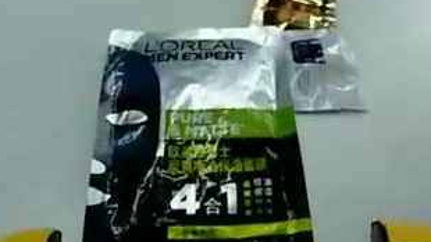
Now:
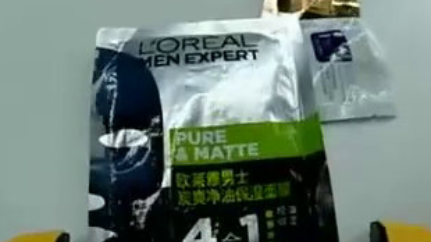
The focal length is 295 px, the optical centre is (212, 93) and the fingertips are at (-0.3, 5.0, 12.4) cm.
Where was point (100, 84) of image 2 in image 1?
[110, 74]
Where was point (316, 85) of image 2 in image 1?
[292, 82]
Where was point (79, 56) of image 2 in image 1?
[90, 53]
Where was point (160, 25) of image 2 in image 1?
[164, 31]
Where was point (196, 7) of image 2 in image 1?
[194, 18]
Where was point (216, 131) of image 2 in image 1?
[204, 113]
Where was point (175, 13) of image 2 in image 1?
[175, 22]
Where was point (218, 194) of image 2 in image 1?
[203, 164]
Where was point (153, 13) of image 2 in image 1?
[155, 20]
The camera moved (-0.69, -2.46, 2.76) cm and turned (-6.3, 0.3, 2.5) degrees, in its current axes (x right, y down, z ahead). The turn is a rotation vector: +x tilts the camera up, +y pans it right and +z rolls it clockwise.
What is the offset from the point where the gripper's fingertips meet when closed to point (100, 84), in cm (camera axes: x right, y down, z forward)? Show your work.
Same point in image 1: (110, 74)
Lens distortion: small
With the camera's turn undone = (110, 74) rotated by (6.3, -0.3, -2.5) degrees = (106, 46)
Parallax in y = 46 - 84 = -38 px
Pixels from centre = 46 - 93 = -47 px
Depth = (focal length · move down - pixels from centre · move ahead) / parallax = (295 · (-2.46) - (-47) · 2.76) / (-38) = (-725.7 - (-129.72)) / (-38) = -595.98 / (-38) = 15.7 cm
Right of the camera ≈ -6.3 cm
Down from the camera ≈ -0.5 cm
From the fingertips = (right, down, depth) - fingertips = (-6.3, -0.5, 15.7) - (-0.3, 5.0, 12.4) = (-6.0, -5.5, 3.3) cm
Between the fingers? no
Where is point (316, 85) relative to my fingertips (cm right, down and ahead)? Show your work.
Same point in image 1: (292, 82)
Lens distortion: small
With the camera's turn undone = (292, 82) rotated by (6.3, -0.3, -2.5) degrees = (290, 46)
Parallax in y = 46 - 85 = -39 px
Pixels from centre = 46 - 93 = -47 px
Depth = (focal length · move down - pixels from centre · move ahead) / parallax = (295 · (-2.46) - (-47) · 2.76) / (-39) = (-725.7 - (-129.72)) / (-39) = -595.98 / (-39) = 15.3 cm
Right of the camera ≈ 5.6 cm
Down from the camera ≈ -0.4 cm
From the fingertips = (right, down, depth) - fingertips = (5.6, -0.4, 15.3) - (-0.3, 5.0, 12.4) = (5.9, -5.4, 2.9) cm
Between the fingers? no
